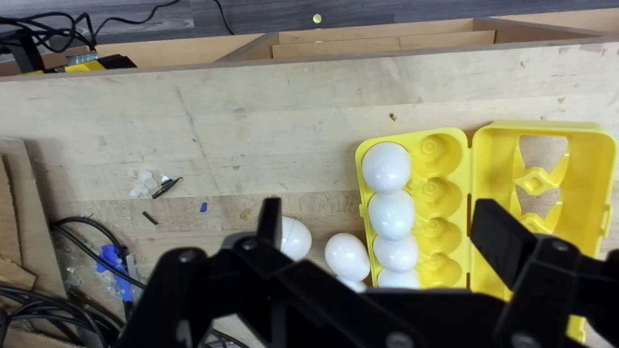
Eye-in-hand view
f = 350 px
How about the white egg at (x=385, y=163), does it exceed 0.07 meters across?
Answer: No.
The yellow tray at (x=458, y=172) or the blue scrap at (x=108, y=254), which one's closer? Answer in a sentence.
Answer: It looks like the yellow tray is nearer.
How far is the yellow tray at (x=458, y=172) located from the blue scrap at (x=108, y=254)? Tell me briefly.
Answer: Roughly 0.405 meters.
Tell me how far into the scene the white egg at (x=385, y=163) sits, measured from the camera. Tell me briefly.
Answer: Looks like 0.311 meters.
